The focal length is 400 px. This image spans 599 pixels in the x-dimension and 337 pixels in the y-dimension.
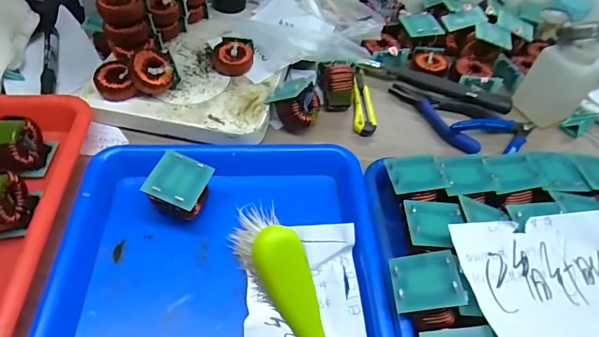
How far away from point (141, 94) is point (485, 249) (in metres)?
0.36

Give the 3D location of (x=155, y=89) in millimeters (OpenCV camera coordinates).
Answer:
(-148, -81, 413)

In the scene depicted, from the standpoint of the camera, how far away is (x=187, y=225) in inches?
14.41

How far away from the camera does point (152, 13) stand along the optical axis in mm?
458

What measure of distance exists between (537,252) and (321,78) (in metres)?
0.28

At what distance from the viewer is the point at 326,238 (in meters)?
0.33

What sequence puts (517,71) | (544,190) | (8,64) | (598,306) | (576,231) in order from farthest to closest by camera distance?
1. (517,71)
2. (8,64)
3. (544,190)
4. (576,231)
5. (598,306)

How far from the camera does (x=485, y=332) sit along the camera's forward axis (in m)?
0.26

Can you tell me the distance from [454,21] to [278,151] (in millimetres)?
318

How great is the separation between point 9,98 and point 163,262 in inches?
9.95

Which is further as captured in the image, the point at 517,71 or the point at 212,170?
the point at 517,71

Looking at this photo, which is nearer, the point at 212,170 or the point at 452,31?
the point at 212,170

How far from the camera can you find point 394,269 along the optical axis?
0.30 m

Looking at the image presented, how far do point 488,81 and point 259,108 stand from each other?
29.2 centimetres

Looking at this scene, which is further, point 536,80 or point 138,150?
point 536,80

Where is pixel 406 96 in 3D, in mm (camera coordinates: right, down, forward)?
(132, -90, 497)

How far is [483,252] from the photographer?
294 mm

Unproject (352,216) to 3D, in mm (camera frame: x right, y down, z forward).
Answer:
(47, 43, 361)

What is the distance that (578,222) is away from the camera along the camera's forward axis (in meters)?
0.31

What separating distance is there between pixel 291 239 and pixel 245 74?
39.4cm

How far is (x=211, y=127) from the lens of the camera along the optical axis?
0.41 m

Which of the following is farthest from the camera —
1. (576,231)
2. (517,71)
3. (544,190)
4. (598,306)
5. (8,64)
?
(517,71)

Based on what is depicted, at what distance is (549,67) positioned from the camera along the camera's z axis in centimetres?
45.7
